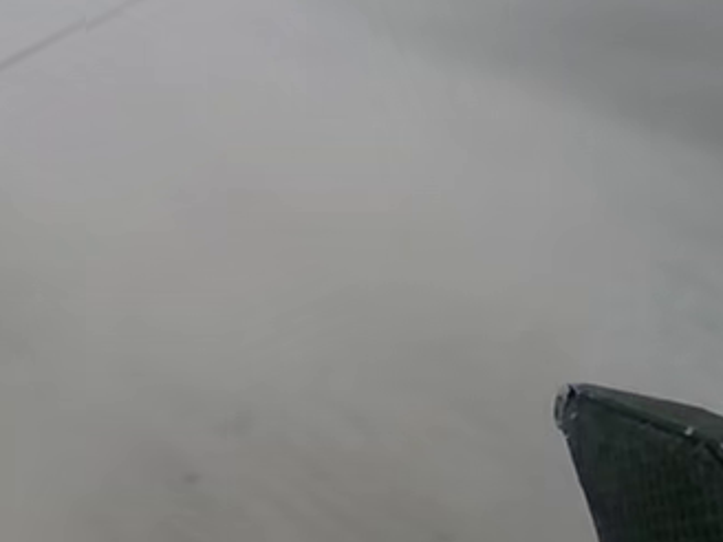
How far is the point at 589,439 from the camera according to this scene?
10.1 centimetres

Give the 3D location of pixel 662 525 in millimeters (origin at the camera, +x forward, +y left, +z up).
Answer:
(85, -28, -24)

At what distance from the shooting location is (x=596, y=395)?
10.0 centimetres

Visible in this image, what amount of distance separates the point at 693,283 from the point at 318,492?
3.39 inches

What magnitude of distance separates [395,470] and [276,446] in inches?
0.85

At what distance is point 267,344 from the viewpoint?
0.565 feet

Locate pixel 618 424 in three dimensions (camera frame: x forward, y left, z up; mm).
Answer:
(94, -26, -16)

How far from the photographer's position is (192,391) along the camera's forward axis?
16.4cm

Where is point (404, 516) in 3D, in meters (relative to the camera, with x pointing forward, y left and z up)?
(0.141, -0.007, -0.040)

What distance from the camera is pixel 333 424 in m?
0.157

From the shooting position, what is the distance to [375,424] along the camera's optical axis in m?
0.156

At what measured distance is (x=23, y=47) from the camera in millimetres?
275

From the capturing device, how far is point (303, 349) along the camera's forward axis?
0.560 feet

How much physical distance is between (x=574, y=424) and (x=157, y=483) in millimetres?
76

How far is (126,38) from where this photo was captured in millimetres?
273
